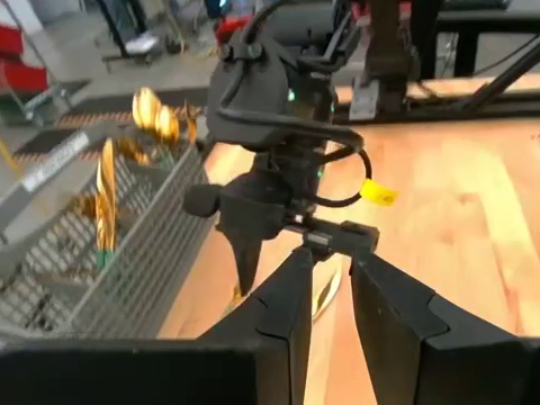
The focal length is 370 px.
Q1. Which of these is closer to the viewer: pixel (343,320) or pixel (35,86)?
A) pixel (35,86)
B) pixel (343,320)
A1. B

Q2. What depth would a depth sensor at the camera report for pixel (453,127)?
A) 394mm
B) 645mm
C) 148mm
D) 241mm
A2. B

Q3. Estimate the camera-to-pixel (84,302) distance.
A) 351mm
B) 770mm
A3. A

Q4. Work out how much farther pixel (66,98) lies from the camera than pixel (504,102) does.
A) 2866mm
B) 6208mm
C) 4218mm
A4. A

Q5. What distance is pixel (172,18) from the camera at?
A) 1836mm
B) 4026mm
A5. B

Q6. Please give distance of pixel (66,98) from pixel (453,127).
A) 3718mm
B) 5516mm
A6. A

